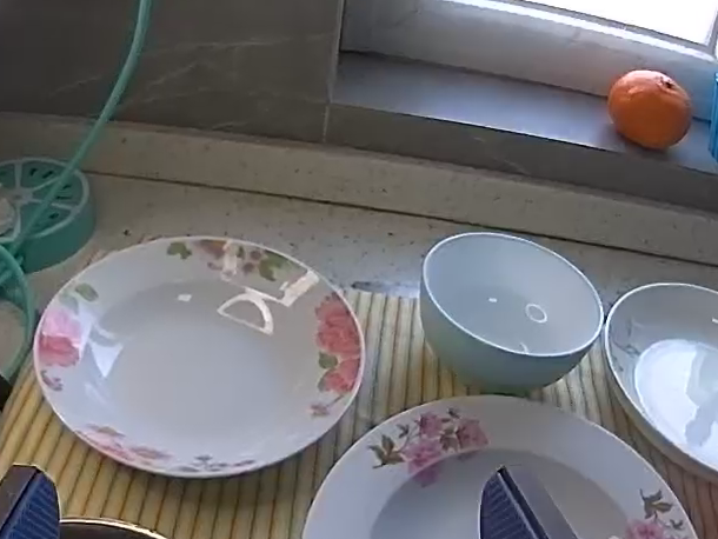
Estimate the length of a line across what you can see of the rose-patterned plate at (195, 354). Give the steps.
Physical size: about 17.8 cm
Edge pixels: (33, 357), (363, 357)
Apparent size = 363 - 33 = 330 px
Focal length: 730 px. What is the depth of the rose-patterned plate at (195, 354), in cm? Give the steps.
Depth = focal length * physical size / apparent size = 730 * 17.8 / 330 = 39.4 cm
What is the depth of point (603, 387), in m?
0.42
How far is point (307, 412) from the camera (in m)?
0.37
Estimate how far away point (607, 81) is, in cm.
62.0
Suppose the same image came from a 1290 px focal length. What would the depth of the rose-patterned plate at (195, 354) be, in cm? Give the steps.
Depth = focal length * physical size / apparent size = 1290 * 17.8 / 330 = 69.6 cm
